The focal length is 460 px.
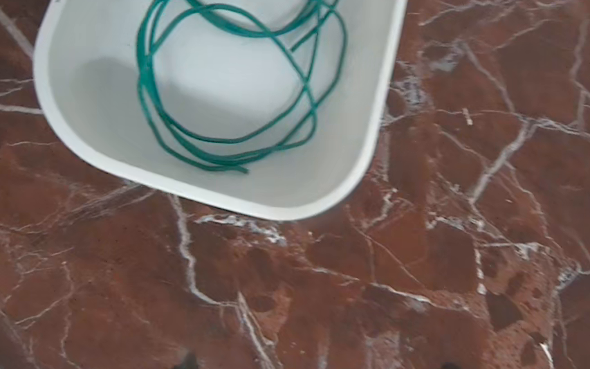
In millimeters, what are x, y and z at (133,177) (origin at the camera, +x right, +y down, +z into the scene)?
(-71, -4, 211)

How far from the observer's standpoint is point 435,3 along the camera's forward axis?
0.333m

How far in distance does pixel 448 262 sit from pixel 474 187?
0.053 meters

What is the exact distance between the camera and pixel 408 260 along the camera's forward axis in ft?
1.024

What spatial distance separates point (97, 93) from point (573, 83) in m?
0.349

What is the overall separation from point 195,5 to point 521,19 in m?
0.253

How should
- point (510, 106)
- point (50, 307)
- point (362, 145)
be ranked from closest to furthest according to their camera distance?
point (362, 145) → point (50, 307) → point (510, 106)

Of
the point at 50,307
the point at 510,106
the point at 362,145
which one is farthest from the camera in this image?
the point at 510,106

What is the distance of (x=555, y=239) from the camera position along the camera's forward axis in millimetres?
343

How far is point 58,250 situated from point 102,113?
7.4 centimetres

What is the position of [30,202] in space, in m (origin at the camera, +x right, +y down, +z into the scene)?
(-0.141, 0.007, 0.260)

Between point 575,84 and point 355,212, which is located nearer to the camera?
point 355,212

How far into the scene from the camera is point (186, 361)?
27.5 cm

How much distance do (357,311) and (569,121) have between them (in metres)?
0.221

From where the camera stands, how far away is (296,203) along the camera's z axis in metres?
0.233

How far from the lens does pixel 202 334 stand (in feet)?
0.910

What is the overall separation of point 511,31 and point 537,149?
88mm

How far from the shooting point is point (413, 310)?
311 mm

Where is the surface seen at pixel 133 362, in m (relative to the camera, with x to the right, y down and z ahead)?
(-0.086, 0.088, 0.268)

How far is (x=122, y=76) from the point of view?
10.56 inches

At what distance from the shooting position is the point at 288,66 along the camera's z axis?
294 mm

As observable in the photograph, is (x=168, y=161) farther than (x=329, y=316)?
No
